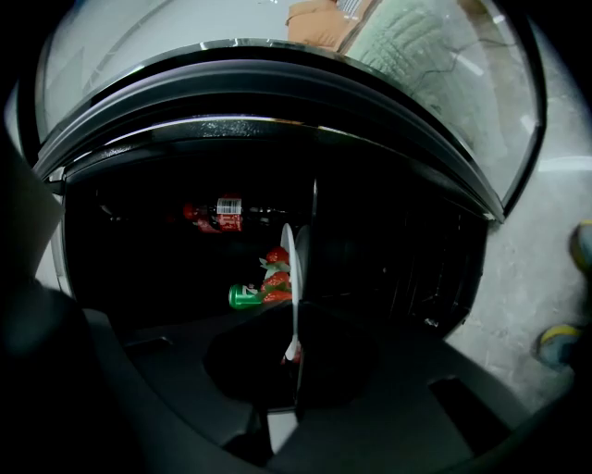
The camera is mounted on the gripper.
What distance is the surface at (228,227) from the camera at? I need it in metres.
0.175 metres.
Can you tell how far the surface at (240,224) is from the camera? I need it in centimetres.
17.5 centimetres.
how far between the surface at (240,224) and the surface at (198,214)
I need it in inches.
2.8 inches.
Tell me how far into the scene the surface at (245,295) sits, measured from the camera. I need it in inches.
10.4 inches.
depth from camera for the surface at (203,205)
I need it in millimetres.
173 millimetres.
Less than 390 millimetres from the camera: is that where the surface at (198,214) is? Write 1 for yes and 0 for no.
1
